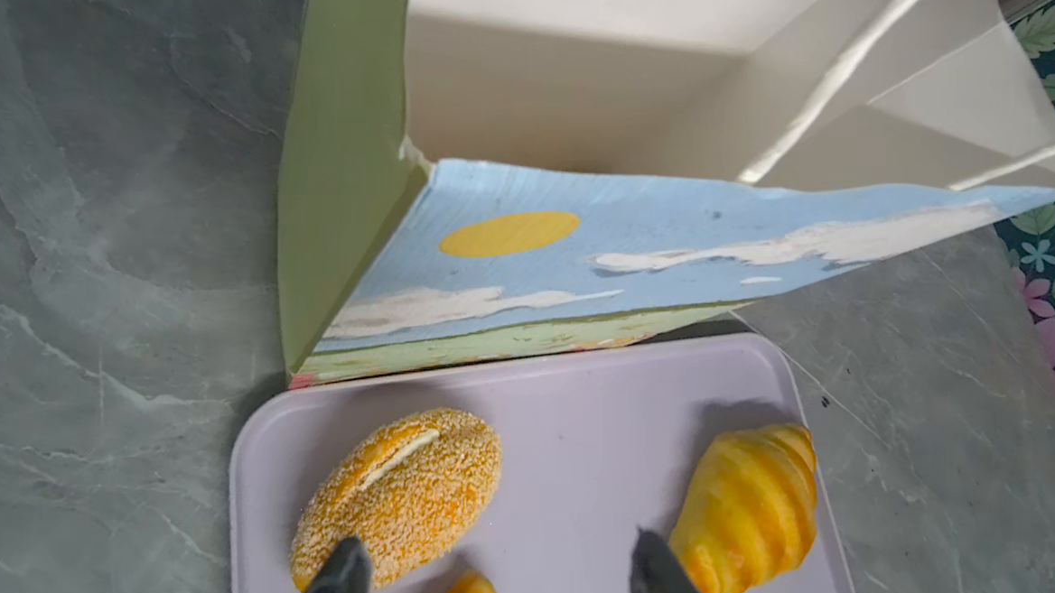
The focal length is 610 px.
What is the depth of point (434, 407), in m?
0.348
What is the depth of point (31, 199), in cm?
30.8
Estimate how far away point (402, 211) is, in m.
0.107
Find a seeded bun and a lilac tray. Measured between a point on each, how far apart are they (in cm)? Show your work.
Seeded bun: pixel (409, 489), depth ≈ 28.1 cm
Lilac tray: pixel (608, 421), depth ≈ 39.0 cm
Offset across the image ≈ 11.1 cm
Depth offset = 39.0 - 28.1 = 10.9 cm
Total distance = sqrt(offset across the image^2 + depth offset^2) = sqrt(11.1^2 + 10.9^2) = 15.6 cm
